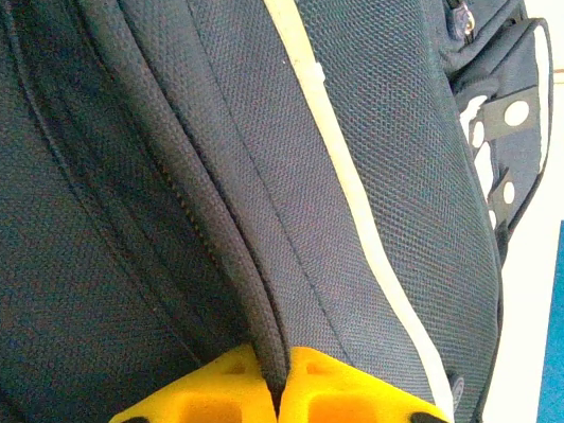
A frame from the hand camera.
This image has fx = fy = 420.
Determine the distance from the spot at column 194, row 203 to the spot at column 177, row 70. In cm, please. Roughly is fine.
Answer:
Approx. 2 cm.
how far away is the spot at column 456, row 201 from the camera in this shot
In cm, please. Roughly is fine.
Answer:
Approx. 15 cm.
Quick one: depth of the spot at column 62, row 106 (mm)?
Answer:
Approx. 76 mm.
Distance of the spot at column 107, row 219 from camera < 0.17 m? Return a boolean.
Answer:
True
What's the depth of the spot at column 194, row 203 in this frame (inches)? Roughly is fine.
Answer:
Approx. 3 in.
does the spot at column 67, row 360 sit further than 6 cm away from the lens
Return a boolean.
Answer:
True
